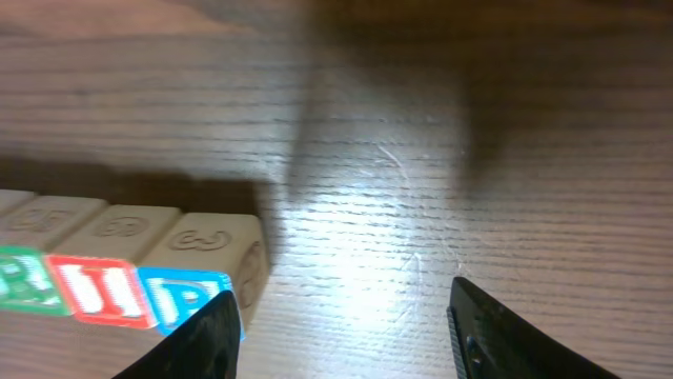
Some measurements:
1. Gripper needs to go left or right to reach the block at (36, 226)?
left
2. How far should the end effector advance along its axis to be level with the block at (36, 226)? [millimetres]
25 millimetres
